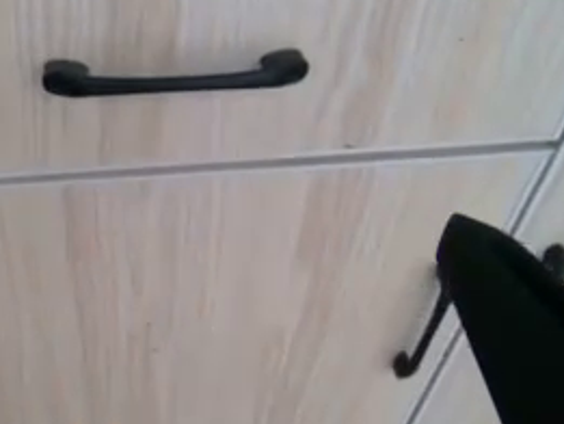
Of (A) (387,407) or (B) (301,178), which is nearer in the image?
(B) (301,178)

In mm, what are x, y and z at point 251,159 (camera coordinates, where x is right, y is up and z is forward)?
(-20, 31, 429)

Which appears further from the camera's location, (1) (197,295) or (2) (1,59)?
(1) (197,295)

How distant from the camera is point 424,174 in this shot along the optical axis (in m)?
0.484

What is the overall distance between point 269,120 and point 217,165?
40mm

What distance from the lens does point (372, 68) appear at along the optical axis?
41.2 centimetres

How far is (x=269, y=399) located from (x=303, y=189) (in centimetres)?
24.2

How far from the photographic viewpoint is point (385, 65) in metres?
0.414

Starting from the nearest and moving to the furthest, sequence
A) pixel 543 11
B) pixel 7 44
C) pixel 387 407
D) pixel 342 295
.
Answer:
1. pixel 7 44
2. pixel 543 11
3. pixel 342 295
4. pixel 387 407

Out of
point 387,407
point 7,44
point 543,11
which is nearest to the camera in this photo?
point 7,44

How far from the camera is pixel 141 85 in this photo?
35.6cm

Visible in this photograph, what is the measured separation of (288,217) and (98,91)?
16.8 centimetres

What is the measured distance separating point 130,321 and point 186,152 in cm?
15.3

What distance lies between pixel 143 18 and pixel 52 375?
0.303 m

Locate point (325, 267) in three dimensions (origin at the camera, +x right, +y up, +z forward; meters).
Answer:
(0.028, -0.040, 0.518)

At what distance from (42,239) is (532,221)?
1.140ft

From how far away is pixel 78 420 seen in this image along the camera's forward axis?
57.5 cm

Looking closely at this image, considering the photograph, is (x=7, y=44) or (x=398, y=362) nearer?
(x=7, y=44)

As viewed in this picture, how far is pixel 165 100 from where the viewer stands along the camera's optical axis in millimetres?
382

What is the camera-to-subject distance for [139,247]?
0.451 metres

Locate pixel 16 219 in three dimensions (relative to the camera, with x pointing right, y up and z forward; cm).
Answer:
(-15.9, -0.4, 40.4)

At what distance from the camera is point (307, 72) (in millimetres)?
389

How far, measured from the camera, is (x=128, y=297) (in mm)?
482
